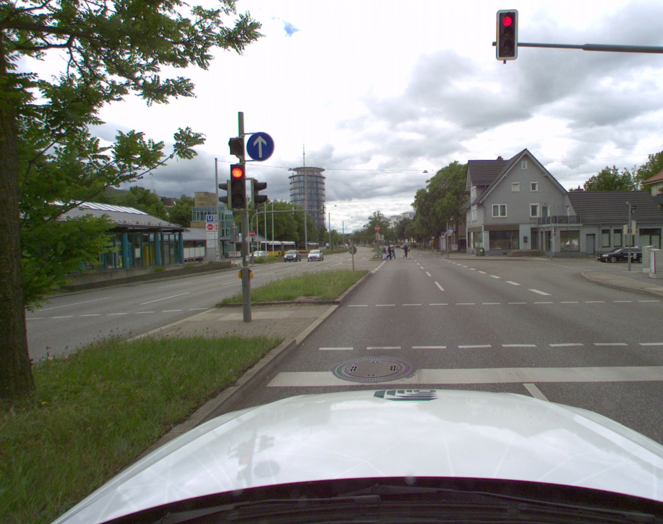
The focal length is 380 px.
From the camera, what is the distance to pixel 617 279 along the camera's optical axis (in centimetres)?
1297

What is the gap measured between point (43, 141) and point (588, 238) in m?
42.8

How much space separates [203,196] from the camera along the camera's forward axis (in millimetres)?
71135

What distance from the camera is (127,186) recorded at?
13.3 ft

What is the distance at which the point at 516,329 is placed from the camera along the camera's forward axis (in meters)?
6.39

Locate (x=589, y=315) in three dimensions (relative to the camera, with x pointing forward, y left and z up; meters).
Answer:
(7.32, -5.50, -1.14)

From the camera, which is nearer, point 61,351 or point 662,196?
point 61,351

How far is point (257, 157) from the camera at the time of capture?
26.6 ft

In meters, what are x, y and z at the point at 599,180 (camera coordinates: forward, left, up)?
(44.24, -35.20, 10.46)

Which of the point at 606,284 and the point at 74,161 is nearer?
the point at 74,161

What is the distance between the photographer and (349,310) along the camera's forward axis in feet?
30.4

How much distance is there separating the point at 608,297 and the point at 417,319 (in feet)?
20.4

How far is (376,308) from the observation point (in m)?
9.38

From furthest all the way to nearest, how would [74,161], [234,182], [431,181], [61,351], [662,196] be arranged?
1. [431,181]
2. [662,196]
3. [234,182]
4. [61,351]
5. [74,161]

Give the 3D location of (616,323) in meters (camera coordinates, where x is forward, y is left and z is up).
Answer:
(6.44, -5.40, -1.17)

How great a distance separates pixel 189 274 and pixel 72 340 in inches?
865

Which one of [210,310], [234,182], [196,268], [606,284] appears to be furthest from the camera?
[196,268]

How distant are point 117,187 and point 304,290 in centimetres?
779

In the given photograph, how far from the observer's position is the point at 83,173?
435cm

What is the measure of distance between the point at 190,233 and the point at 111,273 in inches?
1527

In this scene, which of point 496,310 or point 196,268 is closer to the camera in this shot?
point 496,310

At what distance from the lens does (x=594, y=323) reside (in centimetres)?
654

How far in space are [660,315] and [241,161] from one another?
368 inches
